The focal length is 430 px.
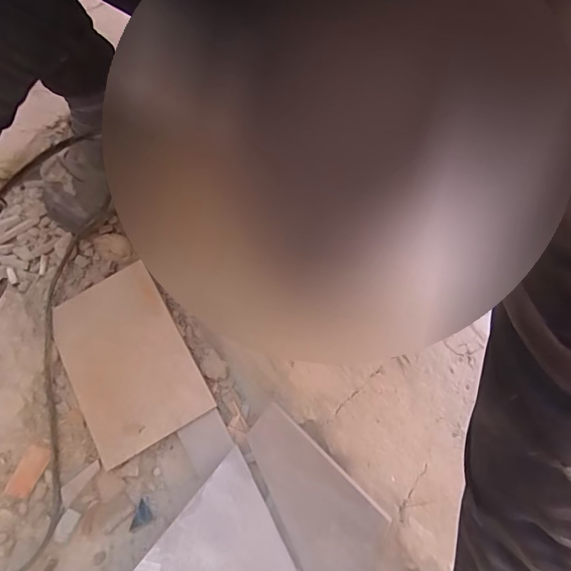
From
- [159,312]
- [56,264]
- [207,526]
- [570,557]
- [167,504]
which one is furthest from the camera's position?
[56,264]

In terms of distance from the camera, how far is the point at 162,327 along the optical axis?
0.545m

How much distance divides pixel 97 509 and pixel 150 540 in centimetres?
7.1

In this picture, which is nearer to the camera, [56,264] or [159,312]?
[159,312]

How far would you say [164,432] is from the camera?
0.499 m

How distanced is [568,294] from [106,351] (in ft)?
1.688

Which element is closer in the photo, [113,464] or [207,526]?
[207,526]

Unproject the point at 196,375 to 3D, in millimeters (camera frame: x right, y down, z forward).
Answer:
(-109, 110, 521)

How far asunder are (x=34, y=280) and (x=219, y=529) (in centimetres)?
40.8

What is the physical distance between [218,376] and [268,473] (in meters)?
0.130

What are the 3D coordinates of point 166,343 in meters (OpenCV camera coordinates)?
(-0.150, 0.073, 0.538)

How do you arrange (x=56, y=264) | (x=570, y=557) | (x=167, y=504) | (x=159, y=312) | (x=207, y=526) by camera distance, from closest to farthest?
(x=570, y=557), (x=207, y=526), (x=167, y=504), (x=159, y=312), (x=56, y=264)

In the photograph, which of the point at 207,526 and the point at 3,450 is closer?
the point at 207,526

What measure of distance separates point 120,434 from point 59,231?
314 millimetres

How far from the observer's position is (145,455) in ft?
1.669

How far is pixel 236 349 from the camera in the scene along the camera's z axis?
549mm

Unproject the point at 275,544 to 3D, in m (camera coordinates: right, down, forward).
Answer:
(-0.010, 0.273, 0.450)

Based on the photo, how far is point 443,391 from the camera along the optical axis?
50.4 cm

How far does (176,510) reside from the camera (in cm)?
48.8

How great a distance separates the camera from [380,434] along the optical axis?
1.551 ft

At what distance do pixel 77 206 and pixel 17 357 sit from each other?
0.702ft

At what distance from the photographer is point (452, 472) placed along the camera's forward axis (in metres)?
0.461

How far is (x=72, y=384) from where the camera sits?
0.535 metres
